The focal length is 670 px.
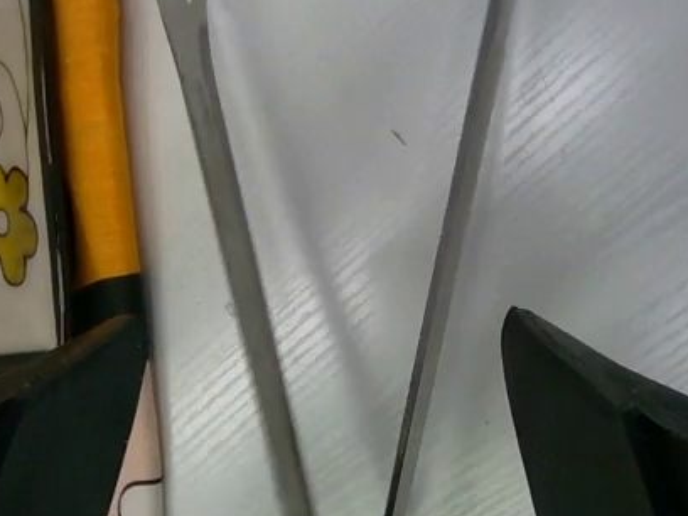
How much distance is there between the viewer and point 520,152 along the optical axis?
0.216m

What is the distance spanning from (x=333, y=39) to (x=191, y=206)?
0.081 meters

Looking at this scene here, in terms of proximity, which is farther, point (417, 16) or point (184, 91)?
point (184, 91)

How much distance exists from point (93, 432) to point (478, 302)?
0.137m

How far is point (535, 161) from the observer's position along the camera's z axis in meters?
0.215

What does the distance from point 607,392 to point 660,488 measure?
0.020 meters

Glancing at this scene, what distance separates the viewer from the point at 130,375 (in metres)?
0.143

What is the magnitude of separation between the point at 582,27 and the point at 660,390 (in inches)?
5.77

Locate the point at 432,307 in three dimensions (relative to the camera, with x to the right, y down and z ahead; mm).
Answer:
(30, 17, 228)

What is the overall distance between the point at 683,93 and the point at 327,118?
0.114m

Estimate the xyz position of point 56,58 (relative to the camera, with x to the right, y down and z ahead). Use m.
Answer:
(-0.107, -0.074, 0.245)

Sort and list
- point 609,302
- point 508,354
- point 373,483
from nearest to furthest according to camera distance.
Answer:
1. point 508,354
2. point 609,302
3. point 373,483

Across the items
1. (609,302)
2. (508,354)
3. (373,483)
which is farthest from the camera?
(373,483)

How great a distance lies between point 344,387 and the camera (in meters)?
0.239

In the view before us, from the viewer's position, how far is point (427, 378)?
23.0 cm

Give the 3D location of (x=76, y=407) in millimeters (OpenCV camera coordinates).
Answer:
(-46, 26, 115)

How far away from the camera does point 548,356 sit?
0.387ft

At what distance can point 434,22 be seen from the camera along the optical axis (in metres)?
0.221

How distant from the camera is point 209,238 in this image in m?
0.251

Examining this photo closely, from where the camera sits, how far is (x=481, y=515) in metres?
0.227

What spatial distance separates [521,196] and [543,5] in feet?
0.201

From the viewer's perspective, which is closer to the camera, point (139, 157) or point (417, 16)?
point (417, 16)
